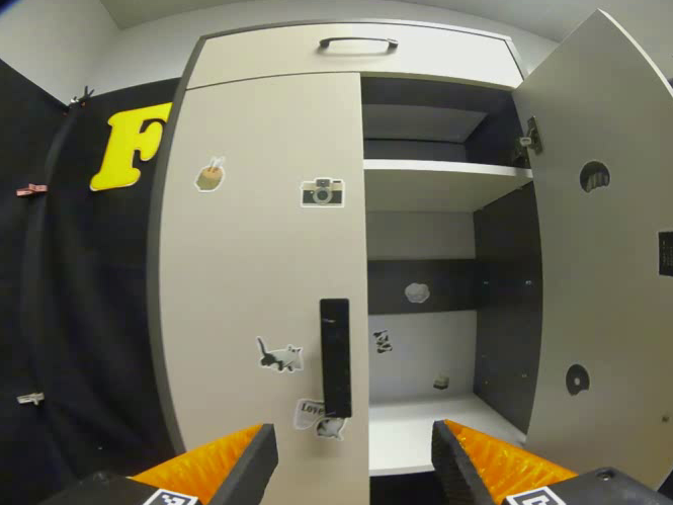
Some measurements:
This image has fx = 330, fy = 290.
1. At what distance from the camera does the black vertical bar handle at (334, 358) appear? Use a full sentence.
The range from the camera to the black vertical bar handle at (334, 358) is 12.2 inches.
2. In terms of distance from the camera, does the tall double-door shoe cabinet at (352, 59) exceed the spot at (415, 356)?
no
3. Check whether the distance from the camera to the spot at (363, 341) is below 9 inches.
no
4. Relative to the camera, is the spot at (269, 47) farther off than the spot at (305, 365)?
yes
